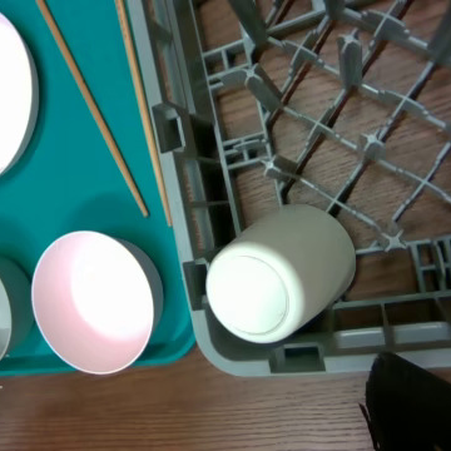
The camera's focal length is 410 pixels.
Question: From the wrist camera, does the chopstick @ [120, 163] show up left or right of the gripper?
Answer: Left

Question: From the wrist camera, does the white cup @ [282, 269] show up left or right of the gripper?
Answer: Right

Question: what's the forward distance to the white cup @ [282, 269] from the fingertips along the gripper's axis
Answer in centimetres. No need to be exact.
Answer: 10 centimetres

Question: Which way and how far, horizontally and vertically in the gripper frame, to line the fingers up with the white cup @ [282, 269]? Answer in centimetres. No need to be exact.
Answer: Right: 5 centimetres, down: 3 centimetres

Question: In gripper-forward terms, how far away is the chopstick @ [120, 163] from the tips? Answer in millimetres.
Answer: 281 millimetres

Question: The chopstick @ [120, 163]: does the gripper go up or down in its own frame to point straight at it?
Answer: Down

